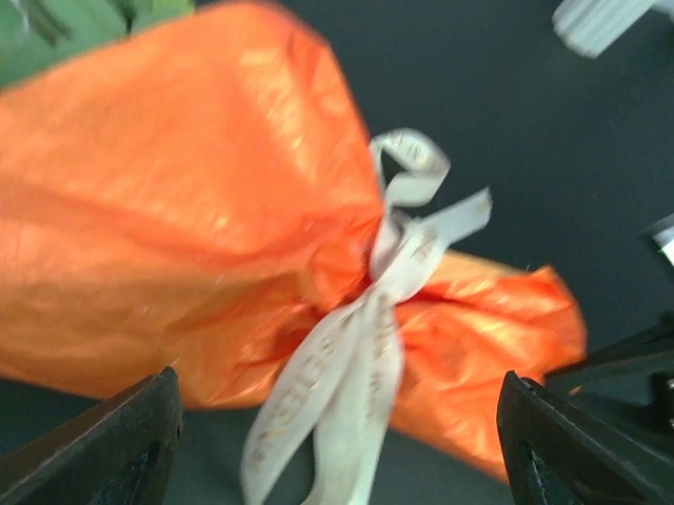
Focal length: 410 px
- pixel 101,376 distance from viewpoint: 7.0 inches.
- shallower of pixel 479,245 and pixel 438,412: Pixel 438,412.
- measured depth of pixel 424,169: 13.3 inches.
- pixel 392,112 depth (from camera): 14.2 inches.
- nearer the camera, pixel 408,457 or pixel 42,420: Pixel 42,420.
- pixel 42,420 → pixel 392,112 length: 12.7 inches.
